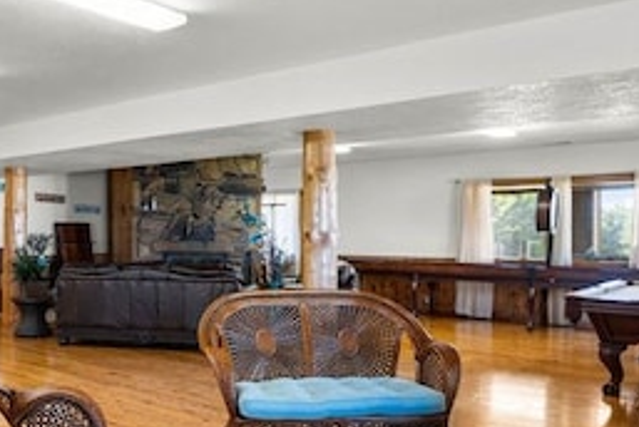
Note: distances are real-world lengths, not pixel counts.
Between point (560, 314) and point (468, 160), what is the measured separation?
249cm

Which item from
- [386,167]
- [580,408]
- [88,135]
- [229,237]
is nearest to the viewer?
[580,408]

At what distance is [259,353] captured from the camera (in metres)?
3.82

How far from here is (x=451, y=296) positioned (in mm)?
10918

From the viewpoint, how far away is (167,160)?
8481 millimetres

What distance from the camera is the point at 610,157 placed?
9.91 meters

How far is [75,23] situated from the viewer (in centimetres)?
380

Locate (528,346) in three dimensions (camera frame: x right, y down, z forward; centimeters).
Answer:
(216, 146, 807)

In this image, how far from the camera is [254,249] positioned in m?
9.43

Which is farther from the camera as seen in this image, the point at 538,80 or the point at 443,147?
the point at 443,147

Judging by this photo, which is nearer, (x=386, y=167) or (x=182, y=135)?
(x=182, y=135)

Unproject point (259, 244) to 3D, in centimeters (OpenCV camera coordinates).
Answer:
(-90, 44, 951)

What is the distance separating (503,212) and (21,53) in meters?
7.88

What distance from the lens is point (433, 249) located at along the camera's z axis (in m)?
11.0

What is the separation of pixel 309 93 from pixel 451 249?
6.22 m

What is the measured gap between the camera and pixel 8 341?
722 cm

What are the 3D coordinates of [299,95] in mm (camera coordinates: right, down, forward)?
(-194, -888, 5204)

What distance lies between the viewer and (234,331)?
148 inches

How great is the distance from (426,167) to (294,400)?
8103 millimetres

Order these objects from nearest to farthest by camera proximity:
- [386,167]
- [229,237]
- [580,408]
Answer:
1. [580,408]
2. [229,237]
3. [386,167]

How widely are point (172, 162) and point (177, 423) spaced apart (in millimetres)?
5650

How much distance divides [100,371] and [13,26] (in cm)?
328
